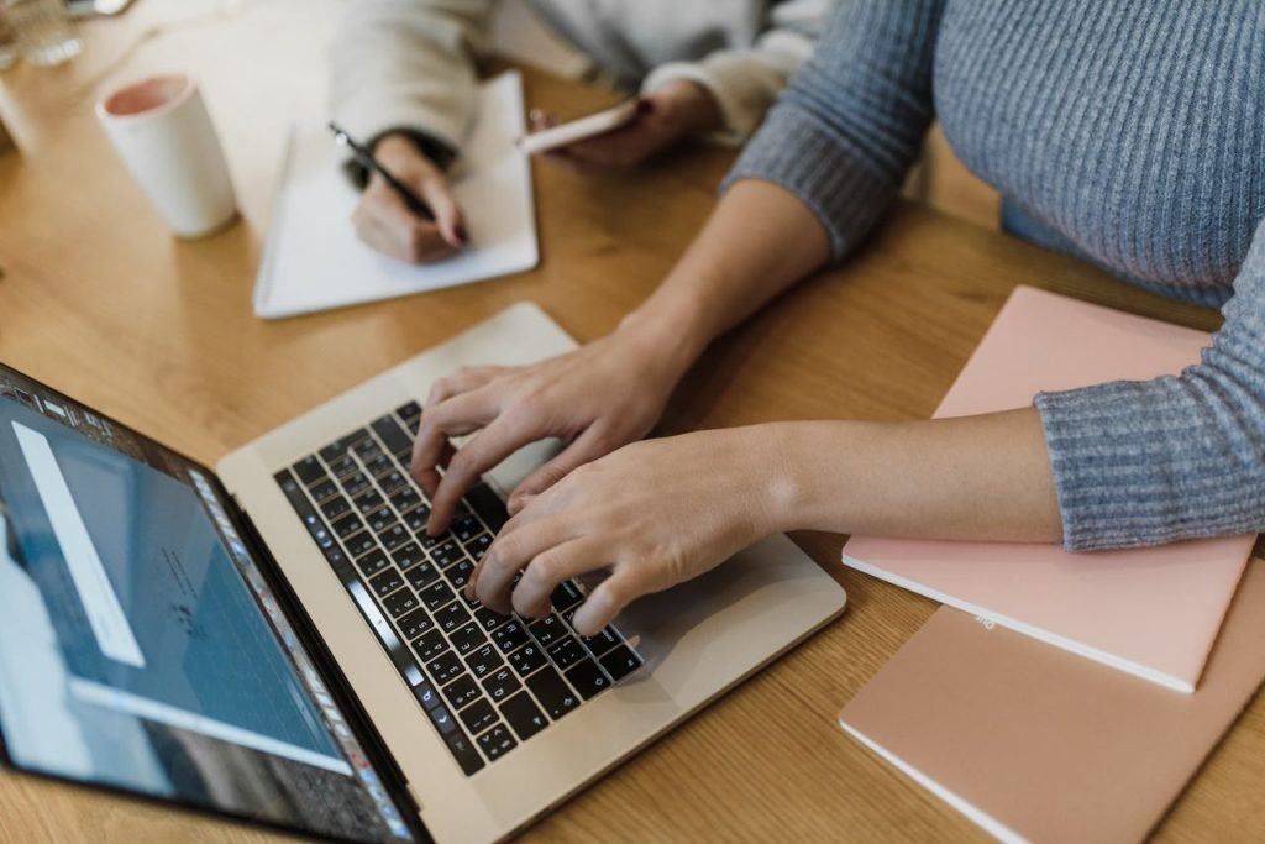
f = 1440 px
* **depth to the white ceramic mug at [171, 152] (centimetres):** 111.9
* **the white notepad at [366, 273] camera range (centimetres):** 111.1
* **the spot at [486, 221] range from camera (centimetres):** 113.9
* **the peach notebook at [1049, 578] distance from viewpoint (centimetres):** 79.7
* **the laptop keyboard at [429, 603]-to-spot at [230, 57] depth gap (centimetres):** 58.3
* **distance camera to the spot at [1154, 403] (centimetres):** 79.2
